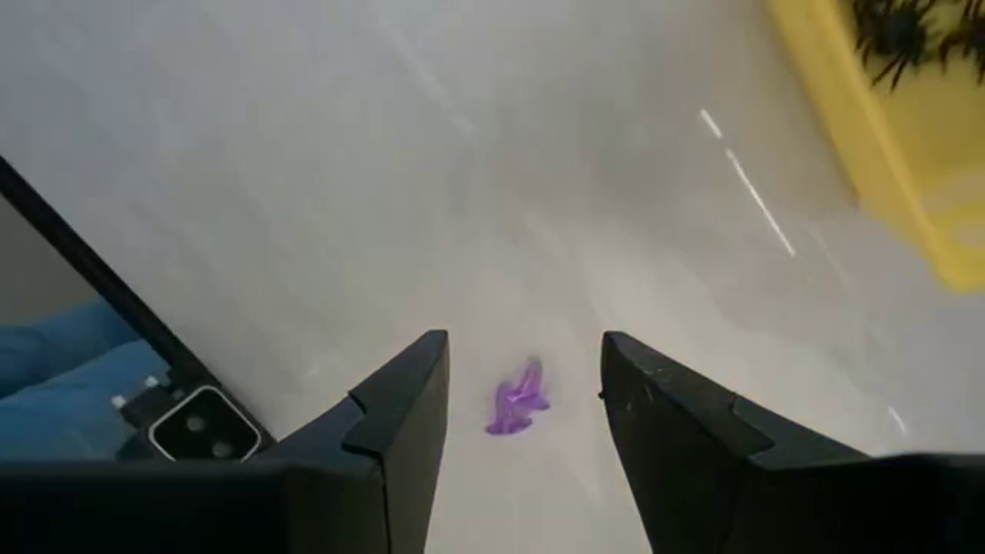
Prompt: How far must I translate sideways so my jaws align with the yellow basket at (908,133) (centimeters)? Reply in plain English.
Response: 14.8 centimeters right, roughly.

Prompt: Along the gripper's pointing direction, would the yellow basket at (908,133) lie beyond a 5 centimeters advance?
Response: yes

Prompt: Gripper-frame vertical error to the yellow basket at (908,133) (centimeters)? Reply in plain English.
Response: Shift 4.0 centimeters up to line up.

